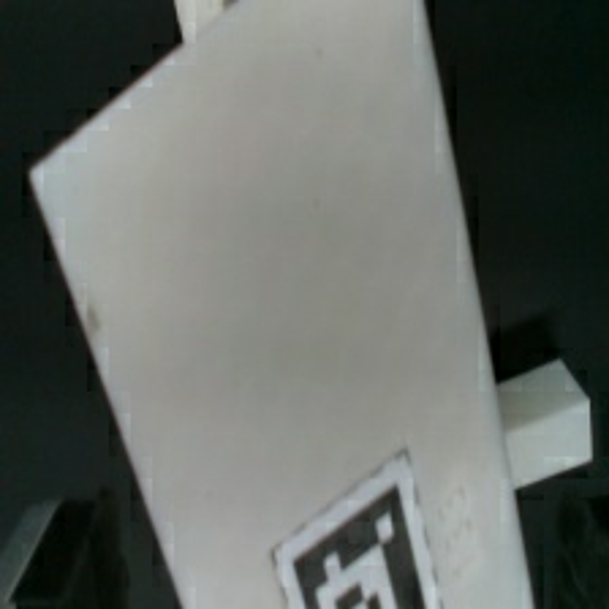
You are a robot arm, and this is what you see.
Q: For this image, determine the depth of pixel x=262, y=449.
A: About 7.3cm from the camera.
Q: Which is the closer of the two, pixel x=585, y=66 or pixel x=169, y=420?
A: Going with pixel x=169, y=420.
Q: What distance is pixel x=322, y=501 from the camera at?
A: 7.4cm or so.
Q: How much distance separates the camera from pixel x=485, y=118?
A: 22.7cm.
